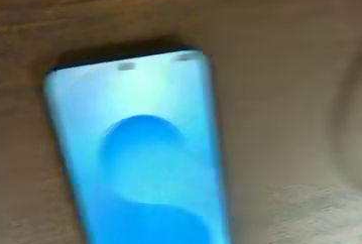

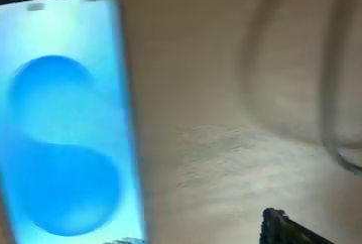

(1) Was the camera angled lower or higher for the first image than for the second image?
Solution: Higher.
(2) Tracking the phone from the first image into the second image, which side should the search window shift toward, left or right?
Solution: Left.
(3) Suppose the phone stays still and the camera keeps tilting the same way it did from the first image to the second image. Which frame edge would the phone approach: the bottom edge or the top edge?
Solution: The top edge.
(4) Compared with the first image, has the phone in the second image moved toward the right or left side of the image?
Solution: Left.
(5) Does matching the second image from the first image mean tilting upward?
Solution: No.
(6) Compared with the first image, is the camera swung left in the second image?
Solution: No.
